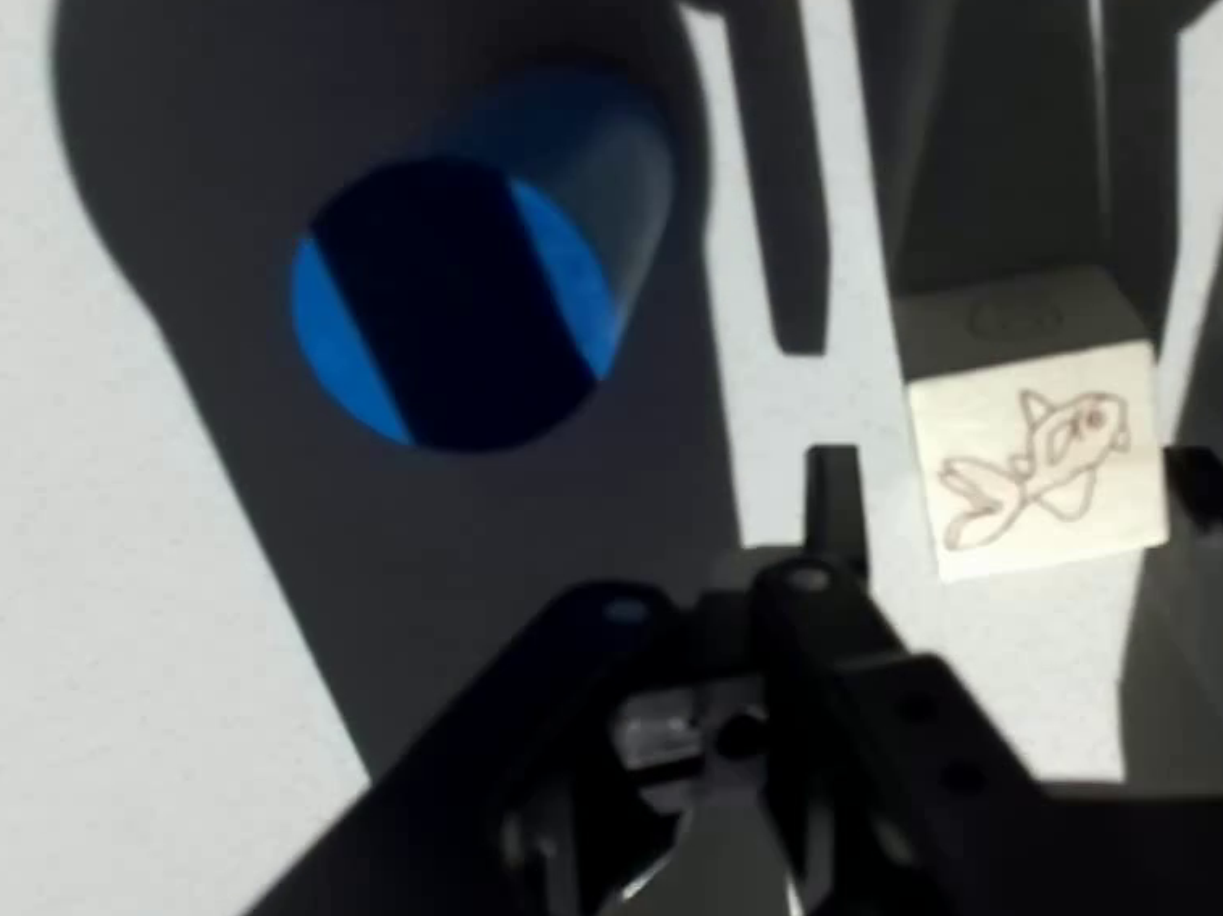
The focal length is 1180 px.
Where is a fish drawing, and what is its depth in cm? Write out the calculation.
Location: (1044, 476)
Endpoints: (943, 484), (1128, 433)
Apparent size = √((1128 − 943)² + (484 − 433)²) = 192 px
True size ≈ 2.4 cm
Distance = focal length × true size ÷ apparent size = 1180 × 2.4 ÷ 192 = 14.8 cm
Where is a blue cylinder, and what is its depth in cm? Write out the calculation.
Location: (478, 250)
Endpoints: (421, 147), (589, 390)
Apparent size = √((589 − 421)² + (390 − 147)²) = 295 px
True size ≈ 2.6 cm
Distance = focal length × true size ÷ apparent size = 1180 × 2.6 ÷ 295 = 10.4 cm
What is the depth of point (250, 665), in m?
0.20
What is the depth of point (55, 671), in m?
0.20
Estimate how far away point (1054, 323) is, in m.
0.15
